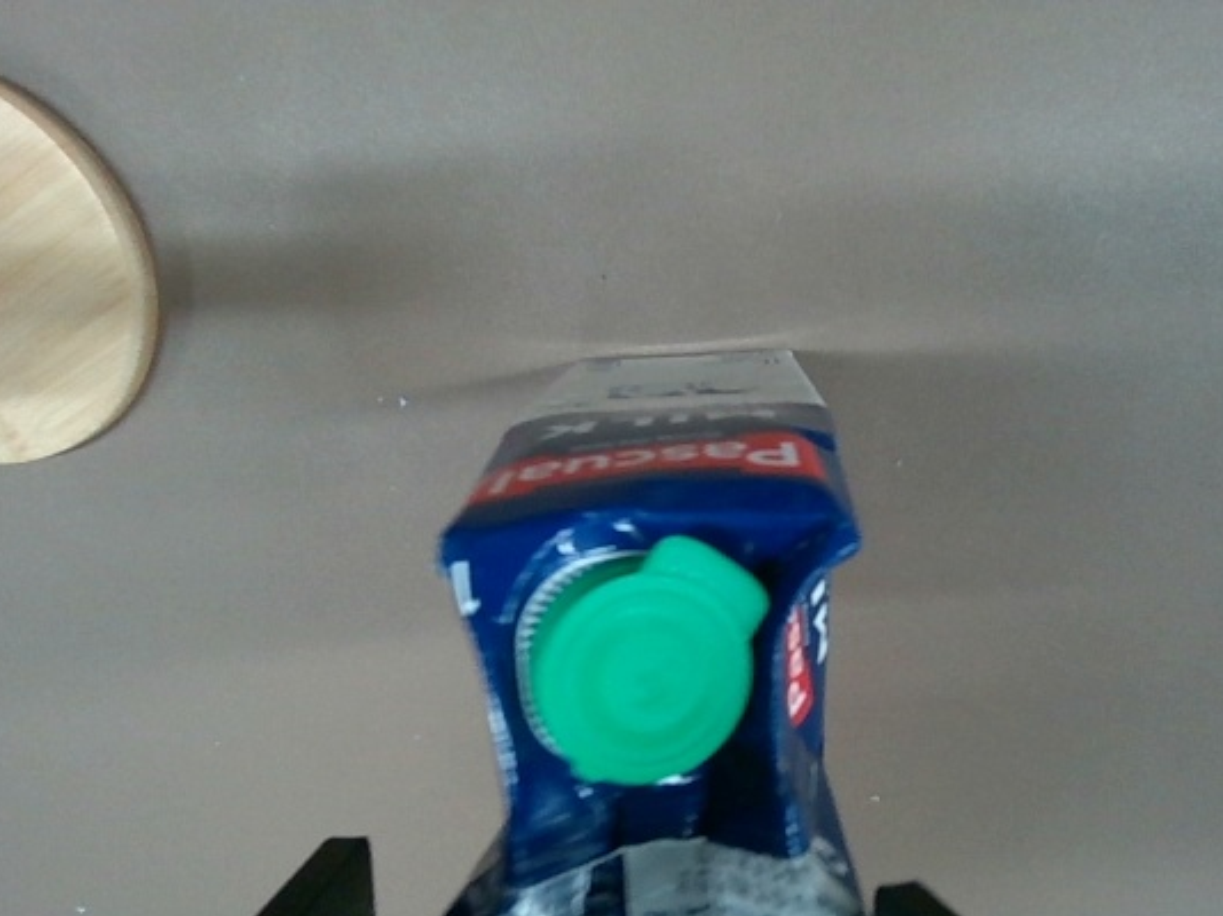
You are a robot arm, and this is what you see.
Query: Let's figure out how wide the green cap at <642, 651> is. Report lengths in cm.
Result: 3.0
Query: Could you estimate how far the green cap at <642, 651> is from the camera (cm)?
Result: 11.9
